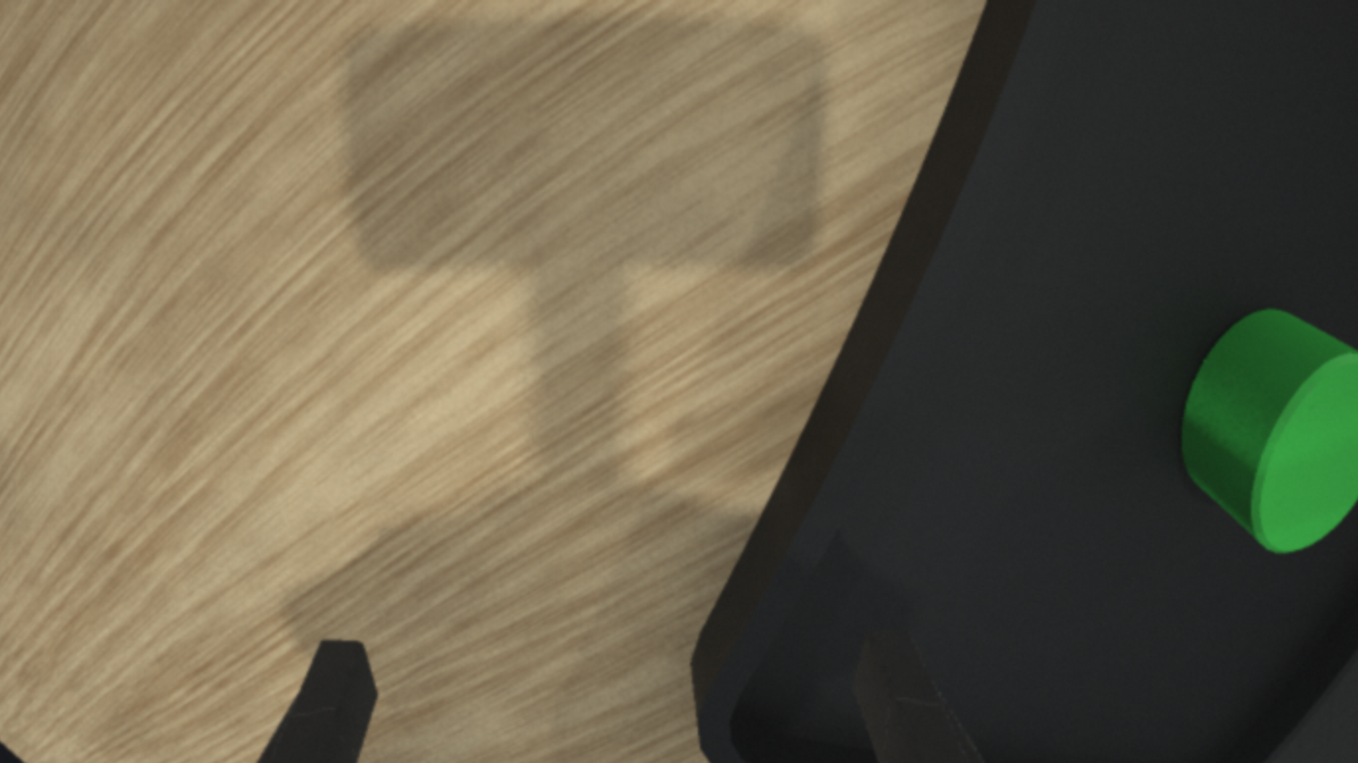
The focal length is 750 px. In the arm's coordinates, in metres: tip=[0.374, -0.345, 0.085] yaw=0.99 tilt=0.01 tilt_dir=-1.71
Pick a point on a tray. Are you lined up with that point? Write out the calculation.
Tray: pixel (1080, 410)
Where the gripper would land: (614, 524)
Gap right in the image ≈ 0.084 m
Gap up in the image ≈ 0.024 m
Image right, in the arm's axes = (cos(yaw), sin(yaw)) = (cos(0.99), sin(0.99)) = (0.549, 0.836)
Image up, in the arm's axes = (-sin(yaw), cos(yaw)) = (-0.836, 0.549)
Move = gap right × image right + gap up × image up = 0.084 × (0.549, 0.836) + 0.024 × (-0.836, 0.549) = (0.026, 0.083) m
New position = tip + move = (0.374, -0.345) + (0.026, 0.083) = (0.400, -0.262) m
Length of the move = √(0.026² + 0.083²) = 0.087 m
Lined up (within 0.02 m)? 0.087 ≥ 0.02, so no
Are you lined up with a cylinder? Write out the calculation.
Cylinder: pixel (1283, 427)
Where the gripper would land: (614, 524)
Gap right in the image ≈ 0.112 m
Gap up in the image ≈ 0.034 m
Image right, in the arm's axes = (cos(yaw), sin(yaw)) = (cos(0.99), sin(0.99)) = (0.549, 0.836)
Image up, in the arm's axes = (-sin(yaw), cos(yaw)) = (-0.836, 0.549)
Move = gap right × image right + gap up × image up = 0.112 × (0.549, 0.836) + 0.034 × (-0.836, 0.549) = (0.033, 0.112) m
New position = tip + move = (0.374, -0.345) + (0.033, 0.112) = (0.407, -0.233) m
Length of the move = √(0.033² + 0.112²) = 0.117 m
Lined up (within 0.02 m)? 0.117 ≥ 0.02, so no
